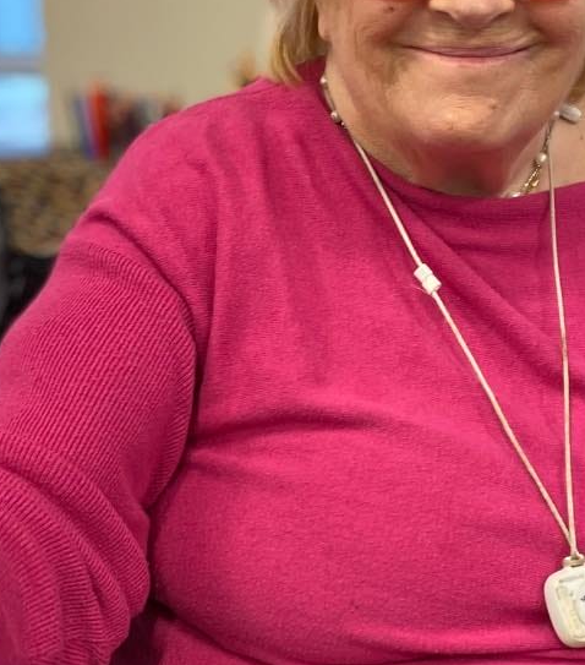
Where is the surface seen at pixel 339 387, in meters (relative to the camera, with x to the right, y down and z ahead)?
(0.03, 0.04, 1.02)

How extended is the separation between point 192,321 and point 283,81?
0.26 m

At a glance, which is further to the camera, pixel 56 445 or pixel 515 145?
pixel 515 145

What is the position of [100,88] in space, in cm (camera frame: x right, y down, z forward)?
(-34, -43, 260)

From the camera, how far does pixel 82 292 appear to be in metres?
1.00

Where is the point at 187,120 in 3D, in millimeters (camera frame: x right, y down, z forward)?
(-81, -163, 1135)

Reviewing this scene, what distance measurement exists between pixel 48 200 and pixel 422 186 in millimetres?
1043

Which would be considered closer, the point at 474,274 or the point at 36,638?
the point at 36,638

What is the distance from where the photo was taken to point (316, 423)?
101cm

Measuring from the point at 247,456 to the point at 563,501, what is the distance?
22cm

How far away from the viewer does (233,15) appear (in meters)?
3.03

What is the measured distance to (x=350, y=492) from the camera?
99 centimetres

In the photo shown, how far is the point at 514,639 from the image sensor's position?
3.24 feet

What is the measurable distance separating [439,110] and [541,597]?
0.35 meters

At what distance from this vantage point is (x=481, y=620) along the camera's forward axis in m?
0.99

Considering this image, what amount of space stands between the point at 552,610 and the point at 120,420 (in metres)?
0.32

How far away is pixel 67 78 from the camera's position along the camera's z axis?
3.16 meters

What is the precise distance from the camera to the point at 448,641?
0.98m

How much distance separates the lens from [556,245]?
112cm

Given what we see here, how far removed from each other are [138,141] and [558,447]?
41cm
